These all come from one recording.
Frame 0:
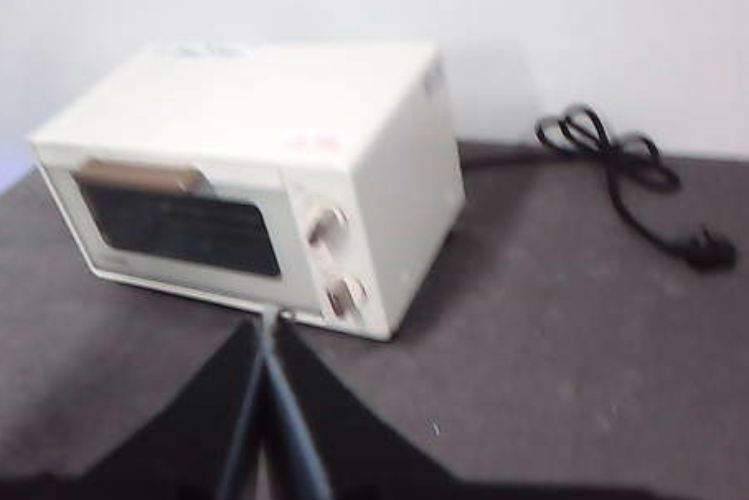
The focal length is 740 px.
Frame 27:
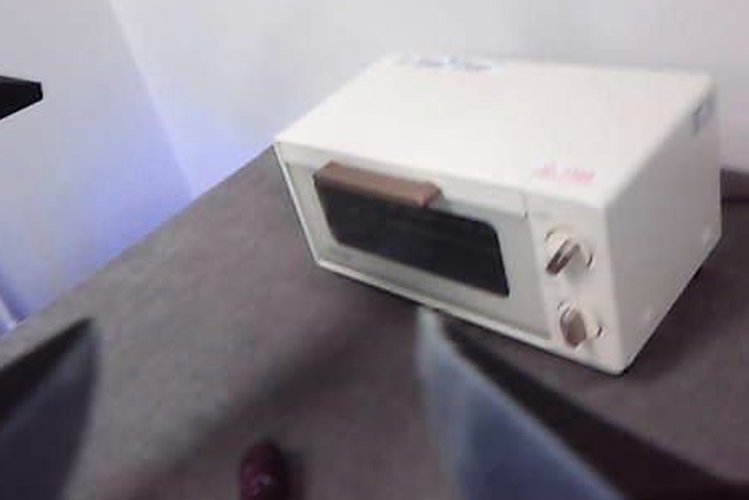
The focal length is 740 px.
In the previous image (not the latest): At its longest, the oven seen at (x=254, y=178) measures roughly 42 cm.
